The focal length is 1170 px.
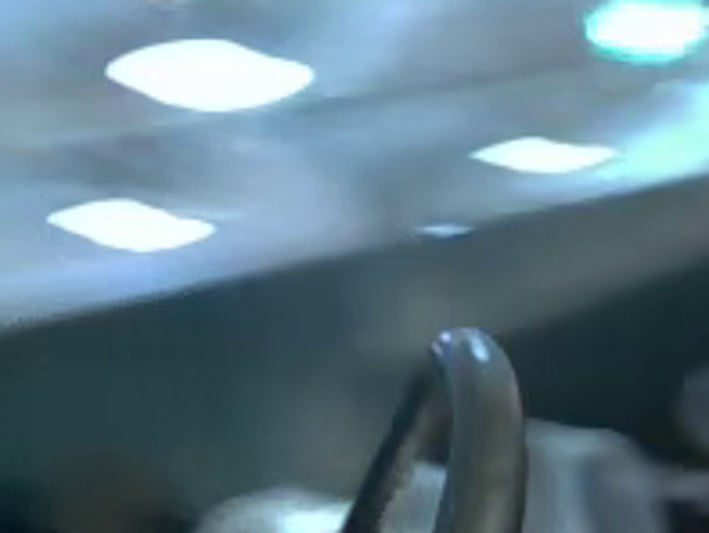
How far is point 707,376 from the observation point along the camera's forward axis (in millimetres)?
678

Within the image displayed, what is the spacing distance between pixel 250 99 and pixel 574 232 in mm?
245

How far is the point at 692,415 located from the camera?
67.1 centimetres

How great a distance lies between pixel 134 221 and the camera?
0.771 meters

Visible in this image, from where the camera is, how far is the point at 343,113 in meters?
0.796

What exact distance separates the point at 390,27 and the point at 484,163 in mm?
119

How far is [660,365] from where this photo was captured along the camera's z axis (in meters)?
0.670

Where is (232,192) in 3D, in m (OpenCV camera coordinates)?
(-0.079, -0.048, 0.780)

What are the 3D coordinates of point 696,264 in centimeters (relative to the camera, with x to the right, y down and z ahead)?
(20.6, -0.1, 69.1)

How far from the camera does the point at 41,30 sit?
0.773 meters

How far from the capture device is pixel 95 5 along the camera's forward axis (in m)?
0.779

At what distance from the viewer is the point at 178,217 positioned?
77.5 cm

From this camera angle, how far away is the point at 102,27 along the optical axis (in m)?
0.778

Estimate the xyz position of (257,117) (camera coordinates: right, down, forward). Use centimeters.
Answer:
(-6.3, -9.9, 78.7)
